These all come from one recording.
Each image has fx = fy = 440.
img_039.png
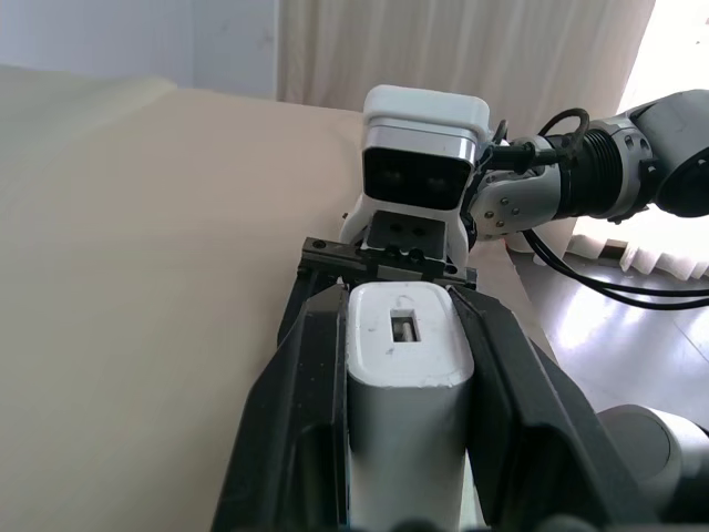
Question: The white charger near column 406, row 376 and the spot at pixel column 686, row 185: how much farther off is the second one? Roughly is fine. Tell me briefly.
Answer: Looks like 8 inches.

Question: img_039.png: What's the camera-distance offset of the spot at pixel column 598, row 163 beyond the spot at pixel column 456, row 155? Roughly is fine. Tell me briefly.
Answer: Around 5 inches, I think.

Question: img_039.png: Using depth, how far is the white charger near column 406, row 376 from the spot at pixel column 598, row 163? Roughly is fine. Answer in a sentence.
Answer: I get 10 inches.

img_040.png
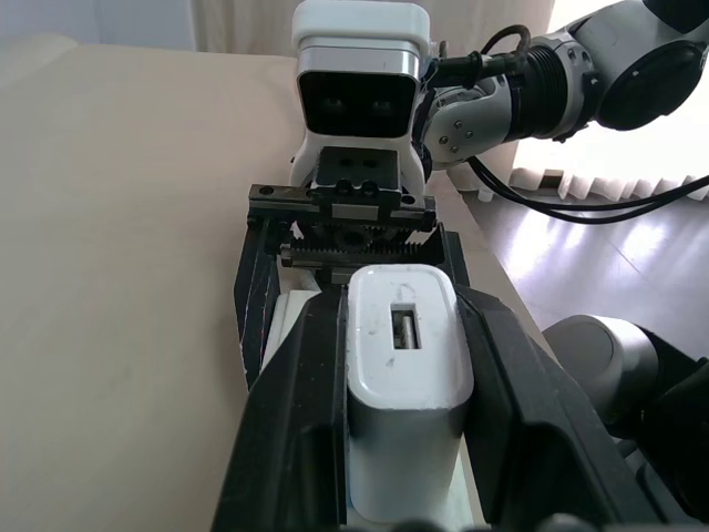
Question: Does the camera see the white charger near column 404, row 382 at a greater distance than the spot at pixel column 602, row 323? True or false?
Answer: False.

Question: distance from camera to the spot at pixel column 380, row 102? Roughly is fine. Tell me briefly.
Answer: 6 inches.

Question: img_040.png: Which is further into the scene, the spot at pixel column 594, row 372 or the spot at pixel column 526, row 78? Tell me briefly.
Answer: the spot at pixel column 594, row 372

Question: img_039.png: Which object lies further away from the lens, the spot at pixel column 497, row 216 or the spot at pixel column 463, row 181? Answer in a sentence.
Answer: The spot at pixel column 497, row 216 is further.

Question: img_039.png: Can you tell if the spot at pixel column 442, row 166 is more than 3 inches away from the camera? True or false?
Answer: True.

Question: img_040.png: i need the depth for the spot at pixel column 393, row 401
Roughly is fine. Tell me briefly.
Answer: Somewhere near 3 inches.

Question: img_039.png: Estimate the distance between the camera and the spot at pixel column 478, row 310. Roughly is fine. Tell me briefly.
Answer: Somewhere near 3 inches.

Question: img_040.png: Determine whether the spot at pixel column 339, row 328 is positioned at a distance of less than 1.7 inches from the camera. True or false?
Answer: False.

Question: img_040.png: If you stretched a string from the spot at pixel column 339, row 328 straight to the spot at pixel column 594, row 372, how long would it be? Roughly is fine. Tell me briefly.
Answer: 13 inches or so.

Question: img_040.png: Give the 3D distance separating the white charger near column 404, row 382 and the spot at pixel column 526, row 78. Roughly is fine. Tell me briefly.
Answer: Close to 10 inches.

